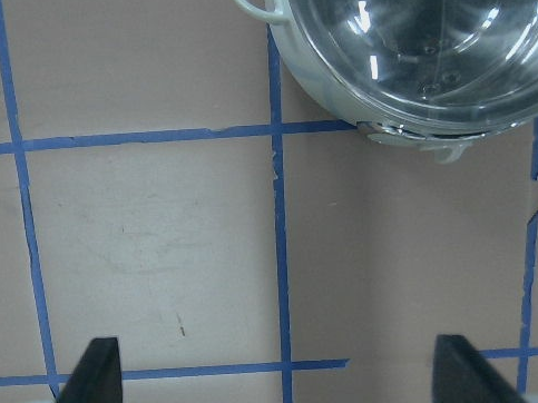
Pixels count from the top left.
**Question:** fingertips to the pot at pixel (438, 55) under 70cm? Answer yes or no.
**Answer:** yes

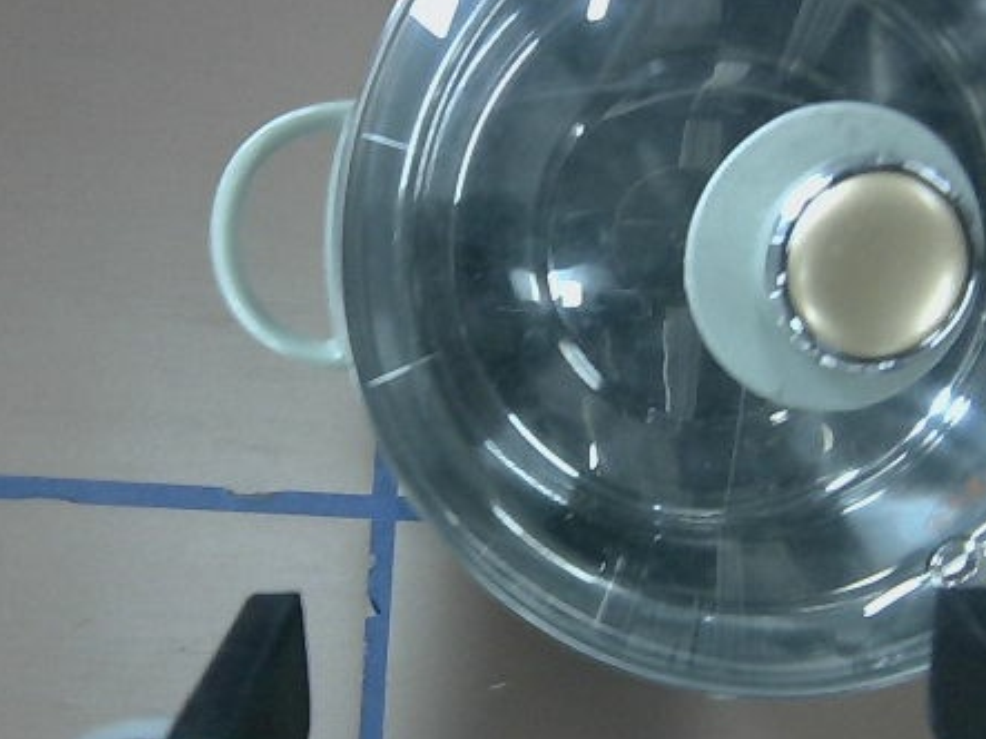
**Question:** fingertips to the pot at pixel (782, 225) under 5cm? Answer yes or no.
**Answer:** no

